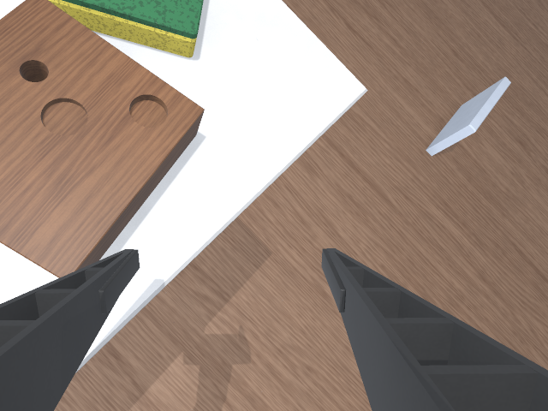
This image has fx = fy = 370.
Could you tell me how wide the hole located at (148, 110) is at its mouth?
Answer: 1.9 cm
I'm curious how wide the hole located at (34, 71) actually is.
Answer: 1.3 cm
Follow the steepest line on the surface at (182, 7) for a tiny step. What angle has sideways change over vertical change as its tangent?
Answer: 90°
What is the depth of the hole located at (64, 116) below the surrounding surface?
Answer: 0.4 cm
